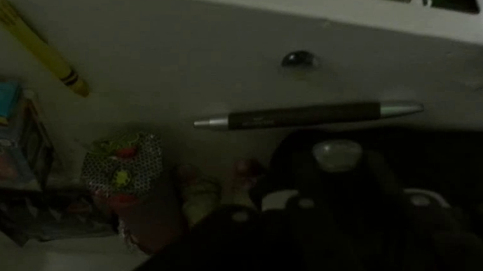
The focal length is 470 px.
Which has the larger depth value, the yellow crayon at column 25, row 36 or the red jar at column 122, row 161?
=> The red jar.
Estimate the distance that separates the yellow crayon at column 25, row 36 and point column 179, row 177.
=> ~0.156 m
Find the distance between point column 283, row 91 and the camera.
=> It's about 0.267 m away.
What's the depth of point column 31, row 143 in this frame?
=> 0.286 m from the camera.
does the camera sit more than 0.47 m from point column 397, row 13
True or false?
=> false
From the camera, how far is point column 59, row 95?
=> 0.274 m.
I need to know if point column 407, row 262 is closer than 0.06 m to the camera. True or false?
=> false
